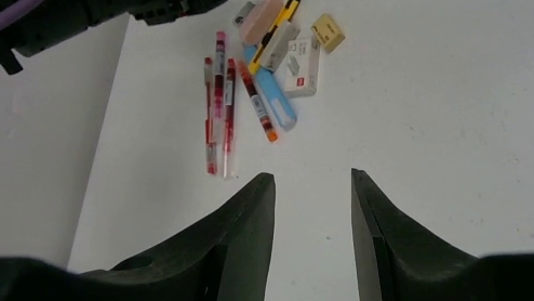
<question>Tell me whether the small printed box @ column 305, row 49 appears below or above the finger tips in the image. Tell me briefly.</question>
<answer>The small printed box @ column 305, row 49 appears above the finger tips in the image.</answer>
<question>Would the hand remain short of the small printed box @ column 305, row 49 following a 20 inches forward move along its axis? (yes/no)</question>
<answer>No.</answer>
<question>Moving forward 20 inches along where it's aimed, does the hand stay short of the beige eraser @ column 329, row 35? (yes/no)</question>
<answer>No.</answer>
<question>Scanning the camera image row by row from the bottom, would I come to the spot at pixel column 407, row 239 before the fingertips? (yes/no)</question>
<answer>Yes.</answer>
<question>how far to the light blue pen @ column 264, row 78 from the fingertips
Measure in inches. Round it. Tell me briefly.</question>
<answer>My estimate: 13 inches.</answer>
